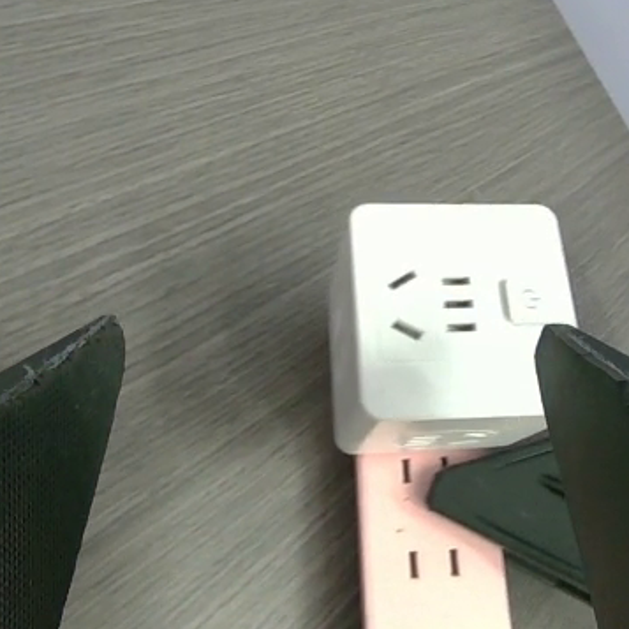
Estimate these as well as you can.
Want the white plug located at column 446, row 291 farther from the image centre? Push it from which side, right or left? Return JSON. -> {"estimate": "left"}
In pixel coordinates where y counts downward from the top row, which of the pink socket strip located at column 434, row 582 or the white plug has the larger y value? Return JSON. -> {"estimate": "the pink socket strip"}
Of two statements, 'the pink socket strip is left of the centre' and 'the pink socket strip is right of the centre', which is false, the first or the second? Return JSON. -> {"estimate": "the first"}
